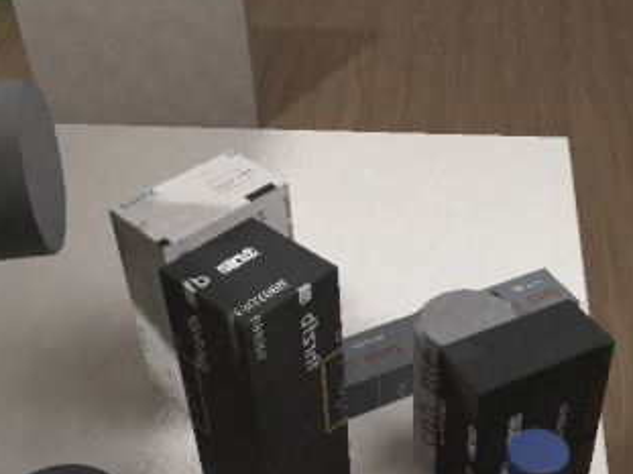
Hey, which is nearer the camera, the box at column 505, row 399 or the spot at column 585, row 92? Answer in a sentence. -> That's the box at column 505, row 399.
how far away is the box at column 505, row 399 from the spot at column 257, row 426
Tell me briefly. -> Roughly 0.135 m in a straight line.
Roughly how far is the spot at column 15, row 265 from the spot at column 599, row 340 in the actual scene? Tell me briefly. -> Close to 0.551 m.
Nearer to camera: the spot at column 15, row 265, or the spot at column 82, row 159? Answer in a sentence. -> The spot at column 15, row 265 is closest.
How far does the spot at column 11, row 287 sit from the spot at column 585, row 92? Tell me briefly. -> roughly 2.218 m
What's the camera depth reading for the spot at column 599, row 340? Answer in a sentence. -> The depth is 0.493 m.
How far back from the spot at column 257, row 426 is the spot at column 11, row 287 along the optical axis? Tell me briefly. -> Just about 0.318 m.
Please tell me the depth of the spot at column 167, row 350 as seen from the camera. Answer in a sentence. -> I'd estimate 0.662 m.
